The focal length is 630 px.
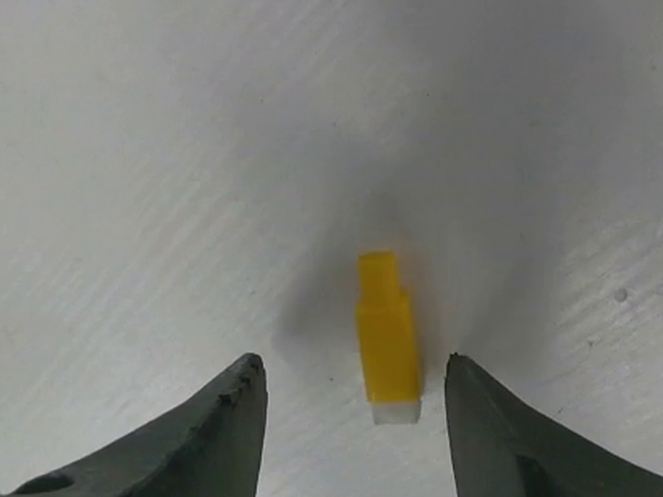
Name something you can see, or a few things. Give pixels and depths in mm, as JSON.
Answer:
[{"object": "short yellow plastic cap", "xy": [387, 340], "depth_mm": 142}]

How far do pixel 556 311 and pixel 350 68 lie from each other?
72mm

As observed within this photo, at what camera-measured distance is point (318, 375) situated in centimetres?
16.0

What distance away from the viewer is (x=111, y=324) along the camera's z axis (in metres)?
0.17

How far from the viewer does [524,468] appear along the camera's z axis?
0.255 feet

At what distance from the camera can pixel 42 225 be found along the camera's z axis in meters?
0.17

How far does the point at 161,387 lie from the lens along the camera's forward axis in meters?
0.17

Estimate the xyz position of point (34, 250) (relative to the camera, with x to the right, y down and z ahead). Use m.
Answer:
(-0.079, 0.001, 0.170)

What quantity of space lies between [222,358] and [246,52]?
3.02 inches

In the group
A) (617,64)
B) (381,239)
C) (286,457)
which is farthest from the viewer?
(286,457)

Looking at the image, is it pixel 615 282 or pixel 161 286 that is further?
pixel 161 286

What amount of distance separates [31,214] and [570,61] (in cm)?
13.6

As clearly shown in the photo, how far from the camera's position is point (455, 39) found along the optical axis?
0.431ft

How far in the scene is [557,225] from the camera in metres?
0.14

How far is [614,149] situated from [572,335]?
4.3 cm

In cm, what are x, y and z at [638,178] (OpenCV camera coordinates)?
(6.5, -1.5, 13.0)

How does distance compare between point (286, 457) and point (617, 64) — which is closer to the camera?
point (617, 64)

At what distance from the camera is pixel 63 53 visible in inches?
5.99
